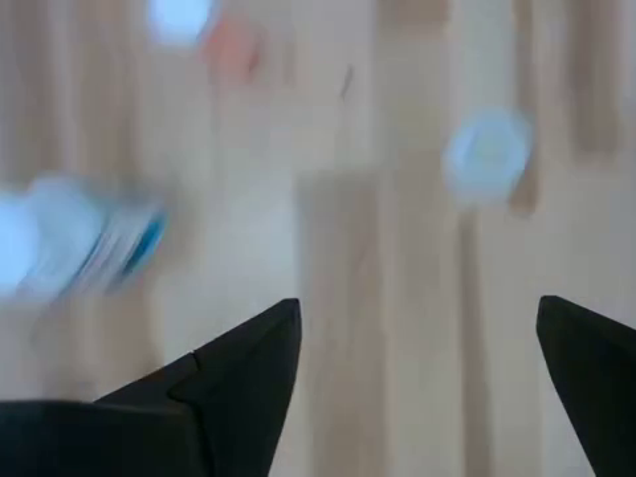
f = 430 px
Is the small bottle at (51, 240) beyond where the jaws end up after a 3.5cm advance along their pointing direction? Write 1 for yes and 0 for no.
1
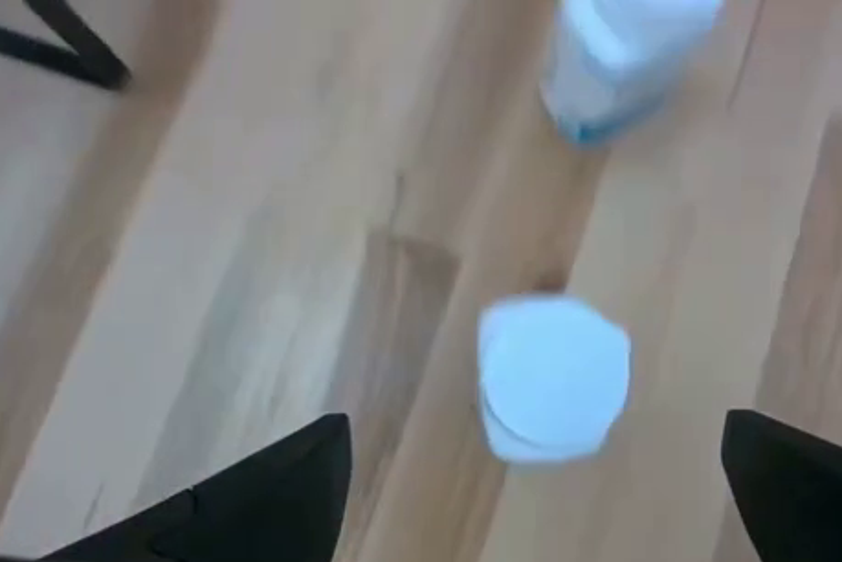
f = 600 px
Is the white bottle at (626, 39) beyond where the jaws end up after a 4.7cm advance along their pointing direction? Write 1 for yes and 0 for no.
1
